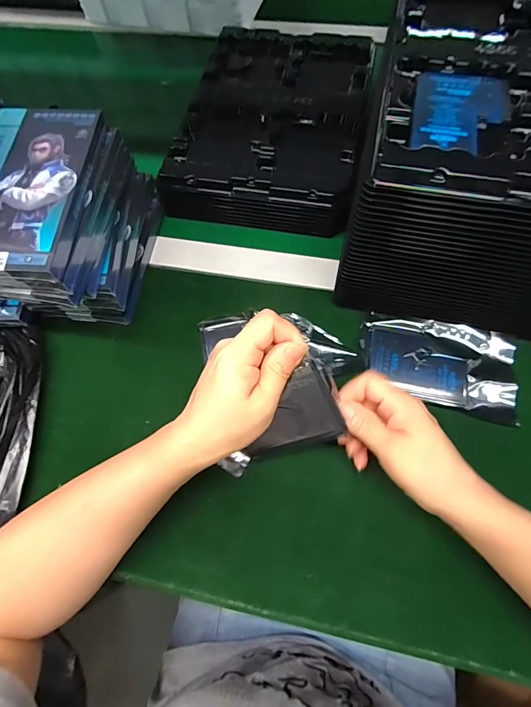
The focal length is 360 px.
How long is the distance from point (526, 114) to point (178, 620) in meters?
0.66

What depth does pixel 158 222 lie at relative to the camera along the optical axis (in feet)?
1.44

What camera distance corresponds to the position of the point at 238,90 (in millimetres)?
450

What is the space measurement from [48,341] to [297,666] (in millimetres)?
394

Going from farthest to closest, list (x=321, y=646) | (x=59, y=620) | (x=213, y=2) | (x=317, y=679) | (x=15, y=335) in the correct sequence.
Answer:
(x=213, y=2), (x=321, y=646), (x=15, y=335), (x=317, y=679), (x=59, y=620)

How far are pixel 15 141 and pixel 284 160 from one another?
0.831 feet

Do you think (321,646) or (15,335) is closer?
(15,335)

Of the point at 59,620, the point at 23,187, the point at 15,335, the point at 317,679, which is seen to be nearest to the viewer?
the point at 59,620

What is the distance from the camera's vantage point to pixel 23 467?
328 mm

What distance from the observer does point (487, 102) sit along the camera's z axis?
0.26 m

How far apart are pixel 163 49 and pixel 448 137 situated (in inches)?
23.68

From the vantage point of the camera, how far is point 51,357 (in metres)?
0.37

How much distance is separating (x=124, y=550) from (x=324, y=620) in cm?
16.2

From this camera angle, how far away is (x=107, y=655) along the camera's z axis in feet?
2.60

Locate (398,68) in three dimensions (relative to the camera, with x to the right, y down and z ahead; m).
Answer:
(0.102, -0.220, 0.279)

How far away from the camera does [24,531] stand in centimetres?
25.9

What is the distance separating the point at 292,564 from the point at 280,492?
55 millimetres

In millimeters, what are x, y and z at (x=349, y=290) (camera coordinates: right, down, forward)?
(83, -62, 358)

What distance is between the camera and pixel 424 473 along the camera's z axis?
244 mm

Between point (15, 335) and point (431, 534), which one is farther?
point (15, 335)

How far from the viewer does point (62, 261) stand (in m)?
0.27

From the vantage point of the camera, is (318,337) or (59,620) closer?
(59,620)

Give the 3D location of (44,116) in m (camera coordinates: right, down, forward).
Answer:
(-0.191, -0.206, 0.315)
